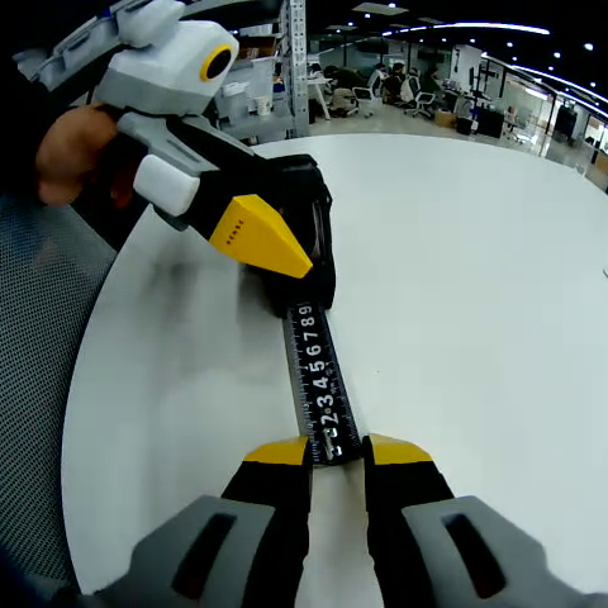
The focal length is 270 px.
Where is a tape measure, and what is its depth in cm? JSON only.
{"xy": [321, 395], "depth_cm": 13.0}
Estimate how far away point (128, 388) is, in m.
0.140
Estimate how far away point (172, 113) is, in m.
0.115
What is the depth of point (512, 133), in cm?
327.5
